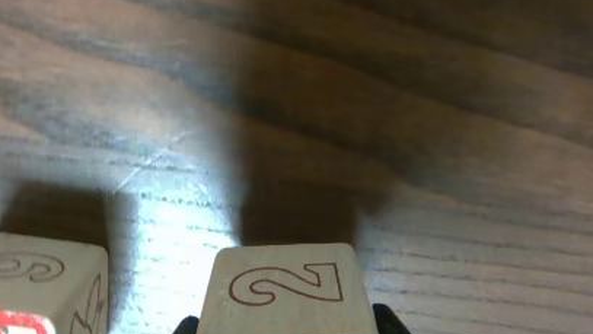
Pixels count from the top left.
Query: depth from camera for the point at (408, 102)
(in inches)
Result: 4.3 in, roughly.
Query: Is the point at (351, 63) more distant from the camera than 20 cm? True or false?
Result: False
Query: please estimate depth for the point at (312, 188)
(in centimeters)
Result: It's 11.3 cm away.
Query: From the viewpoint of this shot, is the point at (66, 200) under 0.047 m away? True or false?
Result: False
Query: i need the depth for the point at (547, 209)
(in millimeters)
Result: Approximately 116 mm.
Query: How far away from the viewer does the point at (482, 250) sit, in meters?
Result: 0.119 m or so.
